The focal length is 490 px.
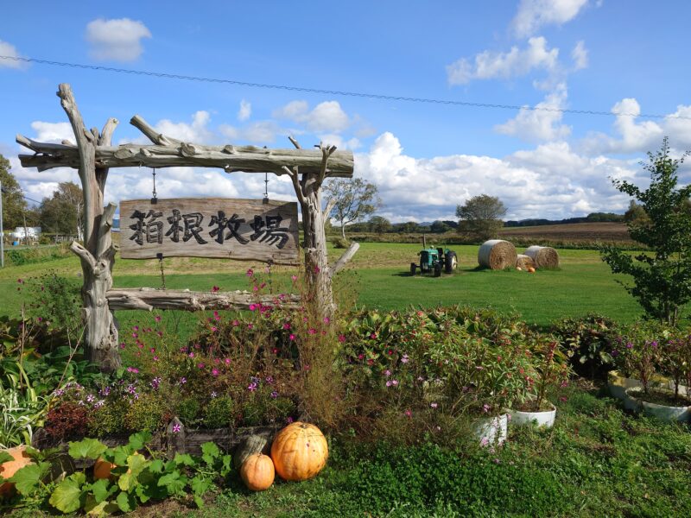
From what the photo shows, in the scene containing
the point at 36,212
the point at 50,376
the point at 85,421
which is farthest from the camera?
the point at 36,212

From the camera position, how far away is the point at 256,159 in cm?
596

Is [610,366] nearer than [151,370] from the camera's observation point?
No

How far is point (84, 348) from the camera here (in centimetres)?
595

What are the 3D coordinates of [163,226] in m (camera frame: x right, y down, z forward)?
(-2.29, -0.41, 6.13)

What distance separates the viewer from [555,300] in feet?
44.9

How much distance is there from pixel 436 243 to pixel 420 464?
43.1 metres

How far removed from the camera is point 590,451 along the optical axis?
4430 millimetres

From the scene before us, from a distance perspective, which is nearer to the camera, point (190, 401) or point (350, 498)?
point (350, 498)

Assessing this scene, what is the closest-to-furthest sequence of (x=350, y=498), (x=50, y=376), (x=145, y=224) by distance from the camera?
(x=350, y=498) < (x=50, y=376) < (x=145, y=224)

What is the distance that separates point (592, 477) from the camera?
3.96m

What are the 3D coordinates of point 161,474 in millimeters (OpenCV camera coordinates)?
(-1402, 1639, 3707)

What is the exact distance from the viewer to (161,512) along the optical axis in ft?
11.9

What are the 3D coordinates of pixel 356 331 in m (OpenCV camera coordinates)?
(0.12, 0.79, 5.30)

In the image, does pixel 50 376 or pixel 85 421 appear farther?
pixel 50 376

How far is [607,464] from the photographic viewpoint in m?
4.24

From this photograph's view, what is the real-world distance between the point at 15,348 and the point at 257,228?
3.08 m

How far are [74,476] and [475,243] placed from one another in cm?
4432

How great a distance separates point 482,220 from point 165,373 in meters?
44.8

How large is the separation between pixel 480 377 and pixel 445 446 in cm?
78

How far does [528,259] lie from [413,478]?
2267cm

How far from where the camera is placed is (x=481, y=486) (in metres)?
3.58

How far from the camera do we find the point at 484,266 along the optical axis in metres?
24.2
